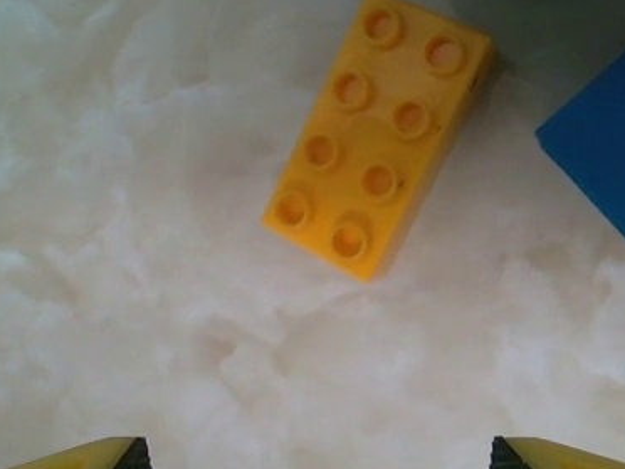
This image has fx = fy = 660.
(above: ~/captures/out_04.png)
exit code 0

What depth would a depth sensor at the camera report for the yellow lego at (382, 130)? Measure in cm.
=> I'd estimate 15.5 centimeters.
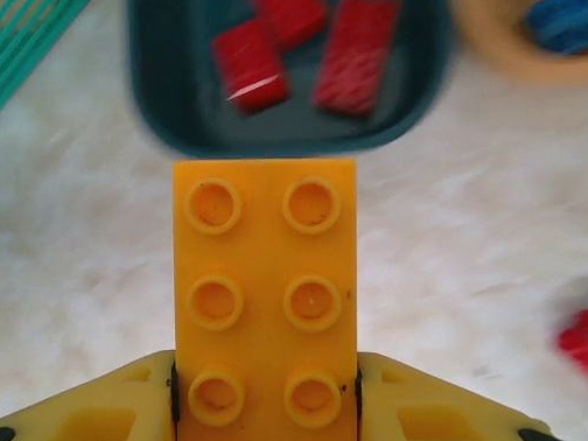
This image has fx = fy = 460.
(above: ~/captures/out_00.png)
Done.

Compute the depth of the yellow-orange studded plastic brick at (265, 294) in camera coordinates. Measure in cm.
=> The camera is 7.5 centimeters from the yellow-orange studded plastic brick at (265, 294).
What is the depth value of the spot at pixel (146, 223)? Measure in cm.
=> 30.6 centimeters from the camera.
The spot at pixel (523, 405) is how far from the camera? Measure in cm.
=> Approximately 26.3 centimeters.
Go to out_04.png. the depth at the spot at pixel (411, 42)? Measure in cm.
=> Roughly 15.2 centimeters.
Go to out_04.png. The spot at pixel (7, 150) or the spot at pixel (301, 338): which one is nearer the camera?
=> The spot at pixel (301, 338) is closest.
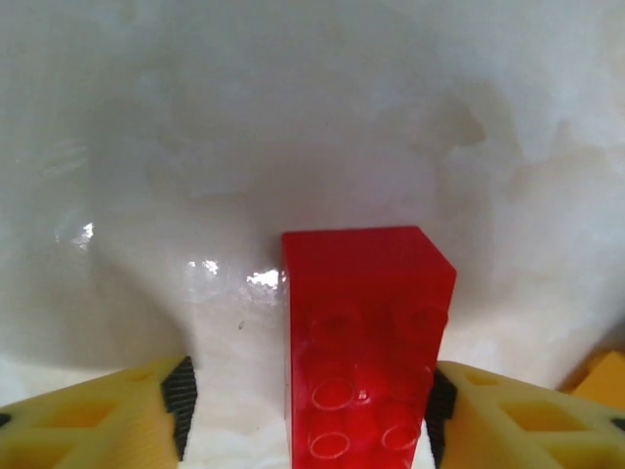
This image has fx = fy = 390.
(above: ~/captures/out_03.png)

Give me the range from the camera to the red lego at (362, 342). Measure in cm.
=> 7.5 centimeters or so.
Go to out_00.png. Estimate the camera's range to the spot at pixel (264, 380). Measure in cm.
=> I'd say 7.5 centimeters.
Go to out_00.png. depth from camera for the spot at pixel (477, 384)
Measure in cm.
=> 26.7 centimeters.
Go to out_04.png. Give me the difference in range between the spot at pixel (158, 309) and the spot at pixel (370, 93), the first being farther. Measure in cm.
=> 4.7 centimeters, approximately.
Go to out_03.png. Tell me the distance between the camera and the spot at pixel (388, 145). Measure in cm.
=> Roughly 7.9 centimeters.
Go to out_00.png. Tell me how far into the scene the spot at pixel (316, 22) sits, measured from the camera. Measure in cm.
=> I'd estimate 26.7 centimeters.
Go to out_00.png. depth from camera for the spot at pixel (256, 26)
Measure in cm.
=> Estimated at 26.9 centimeters.
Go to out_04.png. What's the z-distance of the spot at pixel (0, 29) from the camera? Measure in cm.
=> It's about 21.6 centimeters away.
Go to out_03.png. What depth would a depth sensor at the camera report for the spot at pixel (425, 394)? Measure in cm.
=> Somewhere near 8.4 centimeters.
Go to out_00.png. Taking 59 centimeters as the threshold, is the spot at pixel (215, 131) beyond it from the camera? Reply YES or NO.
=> NO
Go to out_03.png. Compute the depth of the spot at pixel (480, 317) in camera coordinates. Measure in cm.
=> The spot at pixel (480, 317) sits about 10.5 centimeters away.
